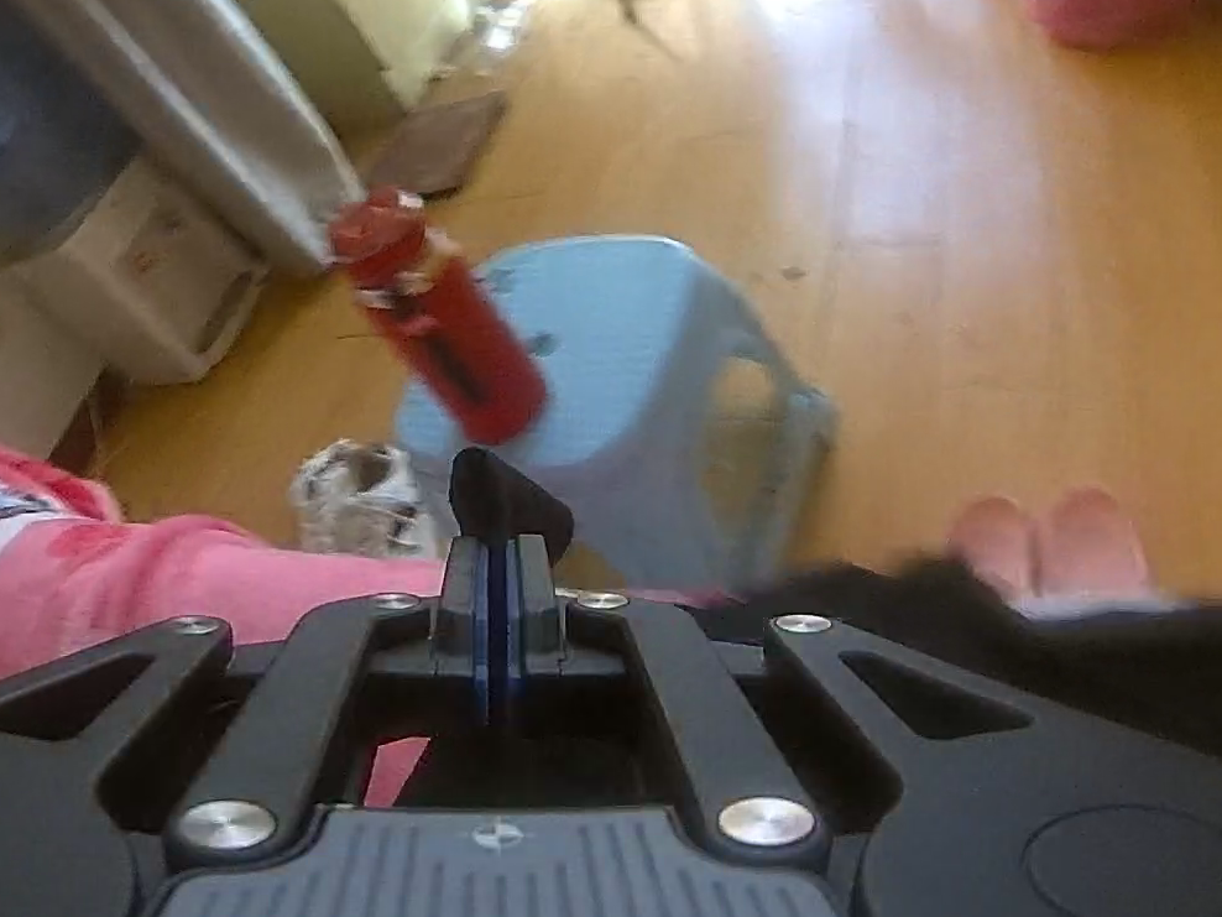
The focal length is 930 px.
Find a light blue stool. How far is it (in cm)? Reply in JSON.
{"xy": [632, 329], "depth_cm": 70.1}
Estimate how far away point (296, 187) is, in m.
1.529
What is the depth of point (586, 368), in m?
0.702
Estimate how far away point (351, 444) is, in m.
1.127
